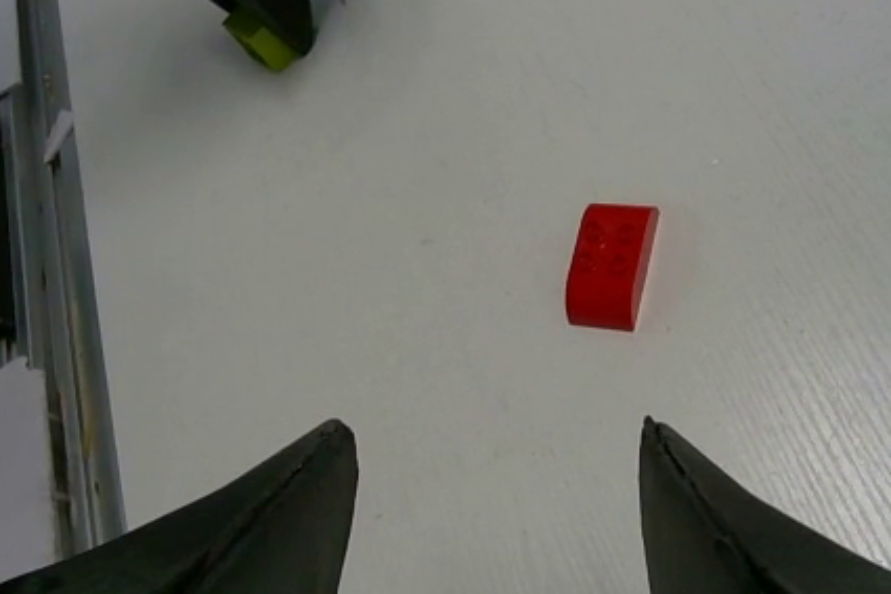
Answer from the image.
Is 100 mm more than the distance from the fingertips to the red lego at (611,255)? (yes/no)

No.

